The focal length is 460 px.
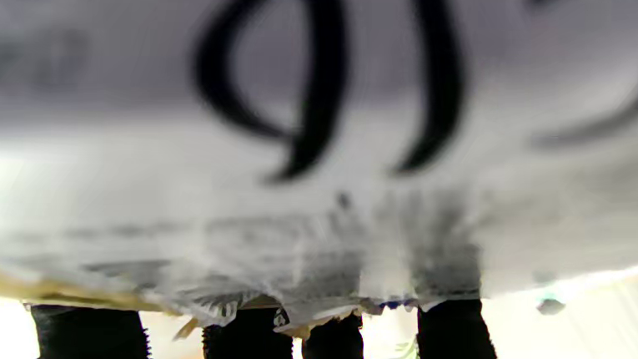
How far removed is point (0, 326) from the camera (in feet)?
1.672

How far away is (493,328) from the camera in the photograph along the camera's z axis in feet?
1.677

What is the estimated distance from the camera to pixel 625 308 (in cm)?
53.0

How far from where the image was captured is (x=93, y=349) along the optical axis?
86 millimetres

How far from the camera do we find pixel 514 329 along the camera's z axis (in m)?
0.511

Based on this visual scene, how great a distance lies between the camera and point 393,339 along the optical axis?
1.708ft
